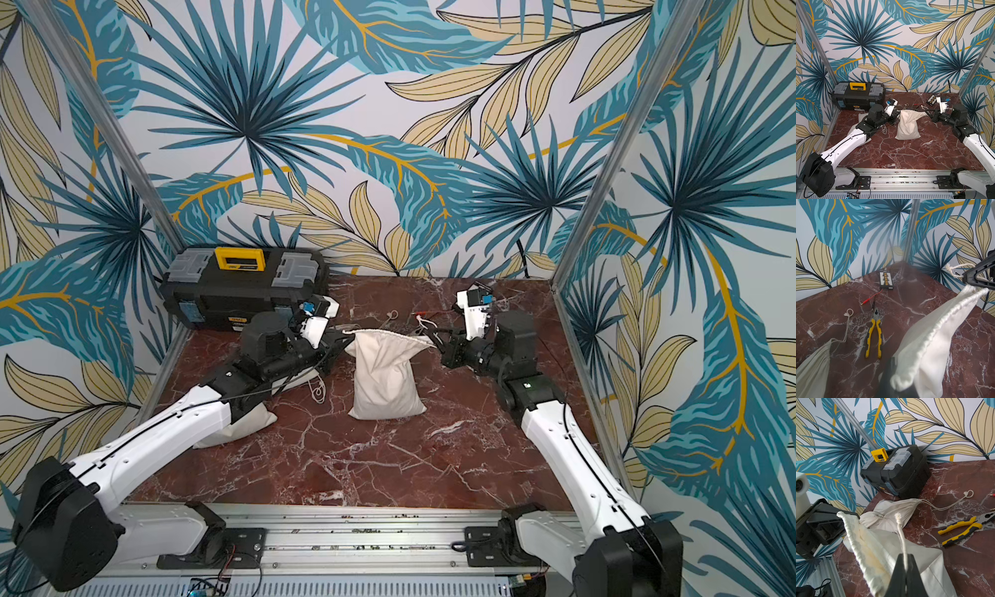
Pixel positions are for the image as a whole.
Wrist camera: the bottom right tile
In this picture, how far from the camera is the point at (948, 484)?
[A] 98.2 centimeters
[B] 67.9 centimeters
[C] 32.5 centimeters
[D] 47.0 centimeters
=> [D] 47.0 centimeters
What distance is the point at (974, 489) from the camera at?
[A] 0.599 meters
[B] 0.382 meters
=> [B] 0.382 meters
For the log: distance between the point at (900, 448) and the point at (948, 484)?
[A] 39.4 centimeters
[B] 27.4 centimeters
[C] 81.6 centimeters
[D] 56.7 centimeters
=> [B] 27.4 centimeters
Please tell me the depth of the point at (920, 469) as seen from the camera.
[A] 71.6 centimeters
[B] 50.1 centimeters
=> [B] 50.1 centimeters
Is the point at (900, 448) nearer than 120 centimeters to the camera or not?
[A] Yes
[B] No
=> [A] Yes
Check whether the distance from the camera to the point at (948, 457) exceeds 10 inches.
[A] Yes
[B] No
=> [A] Yes
